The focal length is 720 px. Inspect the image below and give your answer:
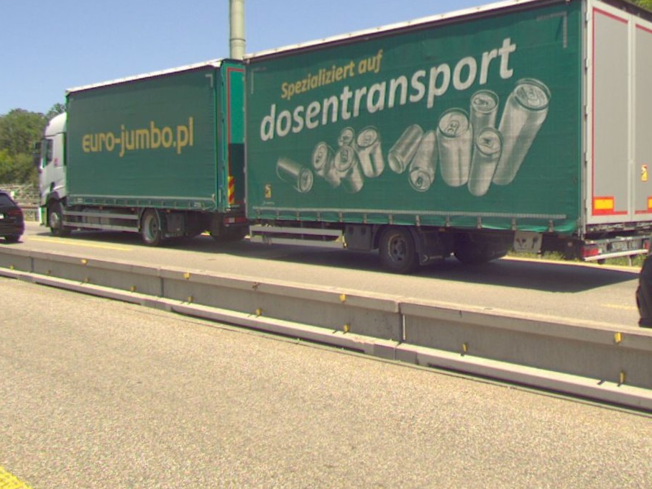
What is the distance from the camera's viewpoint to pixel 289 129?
44.7ft

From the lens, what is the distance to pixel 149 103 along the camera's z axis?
17.5 meters

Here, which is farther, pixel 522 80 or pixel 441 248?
pixel 441 248

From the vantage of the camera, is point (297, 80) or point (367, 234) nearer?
point (367, 234)

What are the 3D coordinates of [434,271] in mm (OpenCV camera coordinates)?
(1863, 455, 12245)

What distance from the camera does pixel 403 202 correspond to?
448 inches

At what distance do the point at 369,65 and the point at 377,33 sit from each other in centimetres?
52

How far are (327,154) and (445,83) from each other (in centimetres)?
290

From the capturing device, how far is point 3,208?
18.4 metres

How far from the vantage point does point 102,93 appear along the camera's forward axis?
63.4 ft

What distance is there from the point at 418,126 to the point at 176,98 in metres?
7.49

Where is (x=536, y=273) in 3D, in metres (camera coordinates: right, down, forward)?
(3.55, 0.50, 11.85)

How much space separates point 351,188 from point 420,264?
2213 mm

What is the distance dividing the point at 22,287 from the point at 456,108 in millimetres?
7129

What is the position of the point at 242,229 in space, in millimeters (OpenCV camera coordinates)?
(-1789, -352, 16400)

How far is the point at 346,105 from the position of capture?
12297 millimetres

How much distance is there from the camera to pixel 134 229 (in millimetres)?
18955

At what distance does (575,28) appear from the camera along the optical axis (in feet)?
29.1

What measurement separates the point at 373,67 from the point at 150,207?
7.95 metres

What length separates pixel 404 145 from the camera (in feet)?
37.2

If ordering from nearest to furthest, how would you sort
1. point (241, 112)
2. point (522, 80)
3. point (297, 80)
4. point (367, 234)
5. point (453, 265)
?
1. point (522, 80)
2. point (453, 265)
3. point (367, 234)
4. point (297, 80)
5. point (241, 112)

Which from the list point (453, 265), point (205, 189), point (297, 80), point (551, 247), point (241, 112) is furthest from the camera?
point (205, 189)

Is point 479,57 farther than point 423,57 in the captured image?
No
